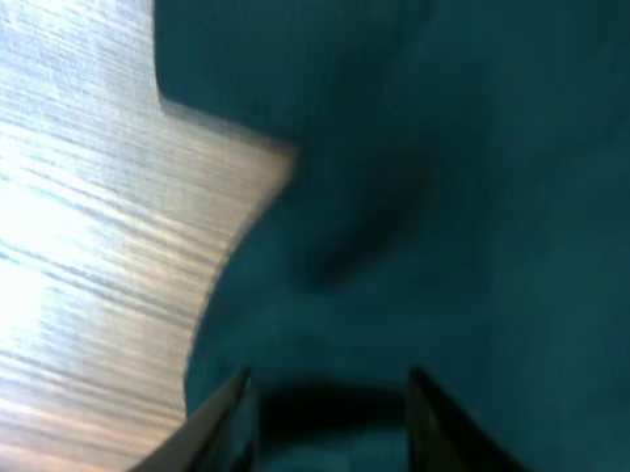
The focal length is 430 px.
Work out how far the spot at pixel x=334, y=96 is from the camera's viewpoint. 12.6 cm, roughly.
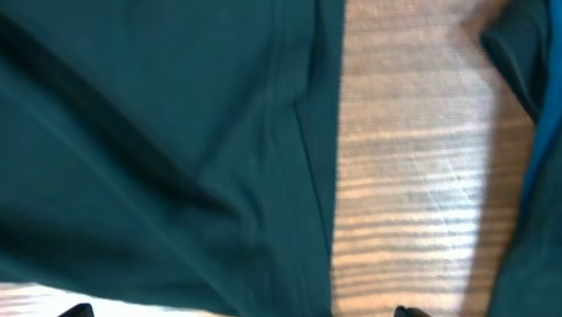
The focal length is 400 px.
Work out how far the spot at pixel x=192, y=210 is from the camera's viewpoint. 22.8 cm, roughly.
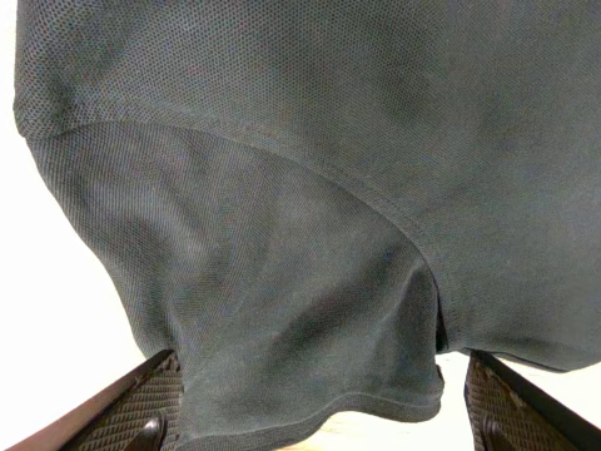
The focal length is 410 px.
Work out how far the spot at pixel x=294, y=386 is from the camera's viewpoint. 19.3 cm, roughly.
